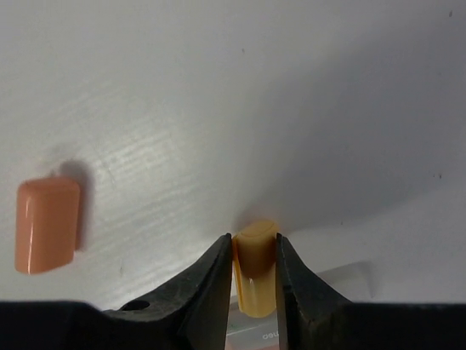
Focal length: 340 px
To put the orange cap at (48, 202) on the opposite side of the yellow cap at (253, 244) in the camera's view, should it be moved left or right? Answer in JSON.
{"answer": "right"}
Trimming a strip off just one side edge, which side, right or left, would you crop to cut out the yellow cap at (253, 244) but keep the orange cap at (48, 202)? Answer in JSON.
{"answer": "right"}
